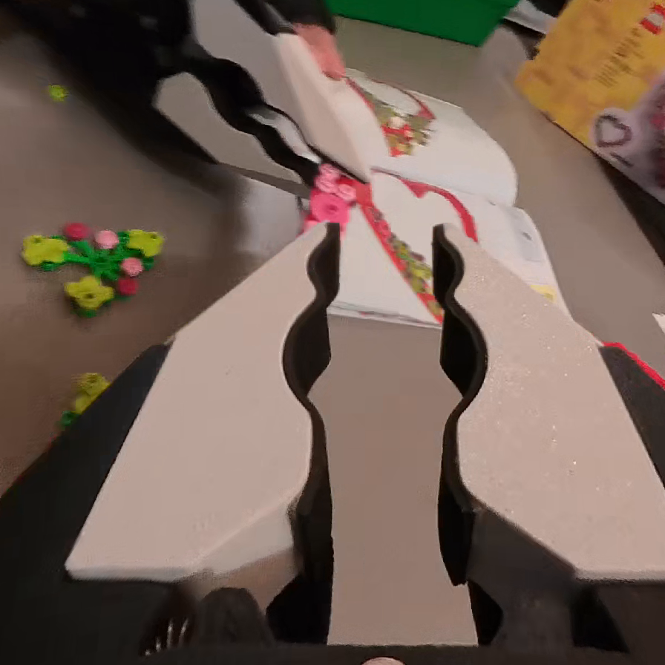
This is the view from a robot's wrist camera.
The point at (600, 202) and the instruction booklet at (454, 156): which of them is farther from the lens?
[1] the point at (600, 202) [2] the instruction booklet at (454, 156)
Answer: 1
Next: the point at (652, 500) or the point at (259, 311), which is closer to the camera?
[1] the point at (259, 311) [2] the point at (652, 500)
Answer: 2
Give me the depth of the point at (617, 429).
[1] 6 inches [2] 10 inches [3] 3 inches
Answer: 3
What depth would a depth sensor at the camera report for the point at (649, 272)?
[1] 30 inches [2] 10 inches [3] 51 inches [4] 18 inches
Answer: 4
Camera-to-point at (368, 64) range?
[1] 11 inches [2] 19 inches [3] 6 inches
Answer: 2
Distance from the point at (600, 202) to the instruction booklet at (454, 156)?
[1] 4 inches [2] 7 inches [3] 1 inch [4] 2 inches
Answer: 2
